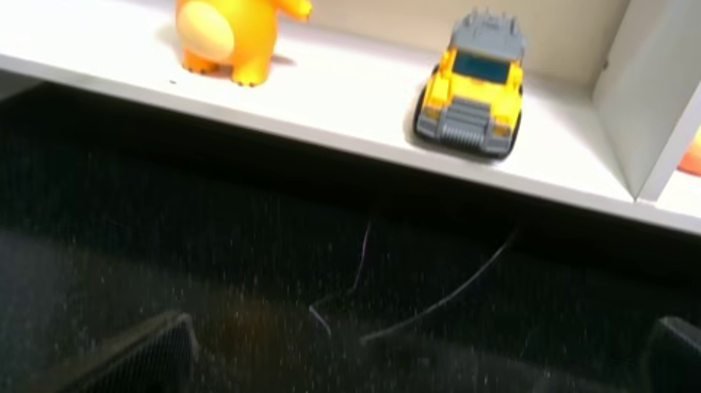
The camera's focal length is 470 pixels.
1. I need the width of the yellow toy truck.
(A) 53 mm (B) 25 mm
(A) 53 mm
